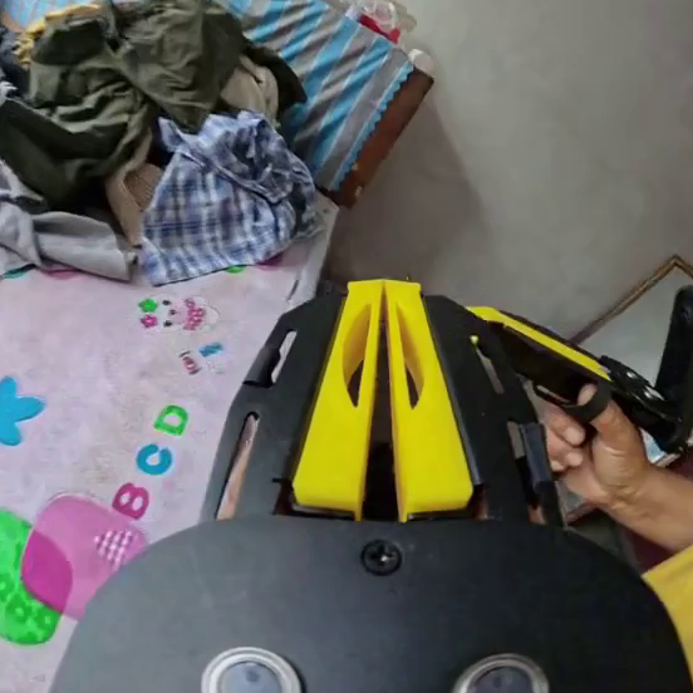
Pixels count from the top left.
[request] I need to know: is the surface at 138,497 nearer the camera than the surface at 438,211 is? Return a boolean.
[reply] True
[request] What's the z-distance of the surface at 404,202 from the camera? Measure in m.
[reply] 2.26 metres
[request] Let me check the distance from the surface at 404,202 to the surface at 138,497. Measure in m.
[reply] 2.29 metres
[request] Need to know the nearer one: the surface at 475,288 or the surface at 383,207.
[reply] The surface at 383,207
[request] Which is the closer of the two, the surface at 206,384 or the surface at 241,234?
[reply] The surface at 206,384
